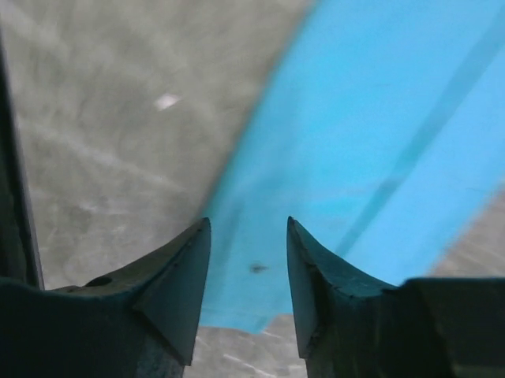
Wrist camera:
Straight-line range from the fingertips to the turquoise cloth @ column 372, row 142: 4 in.
